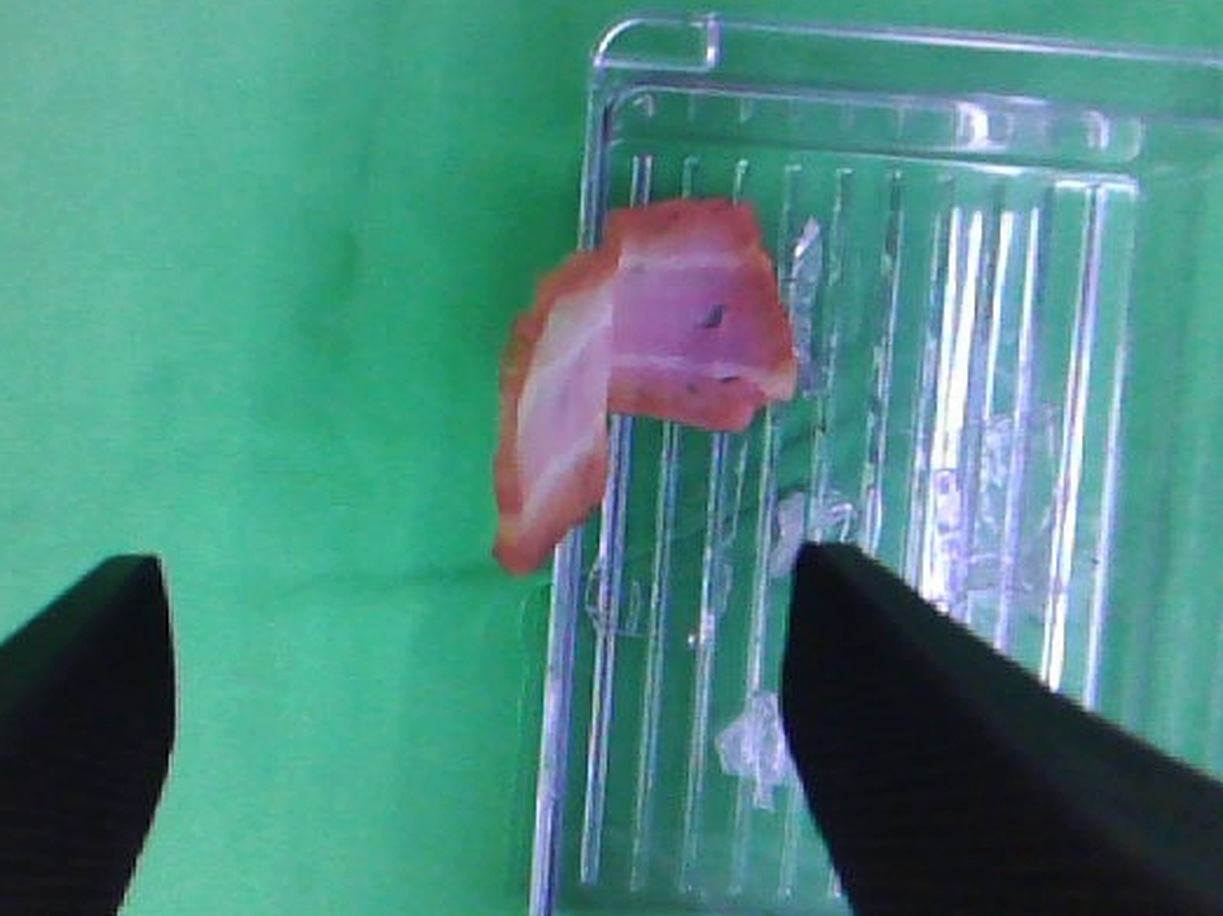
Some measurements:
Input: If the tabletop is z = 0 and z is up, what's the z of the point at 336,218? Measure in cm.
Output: 0.0cm
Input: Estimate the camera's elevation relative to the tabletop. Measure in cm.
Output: 25.0cm
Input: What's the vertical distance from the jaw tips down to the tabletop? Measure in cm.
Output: 13.1cm
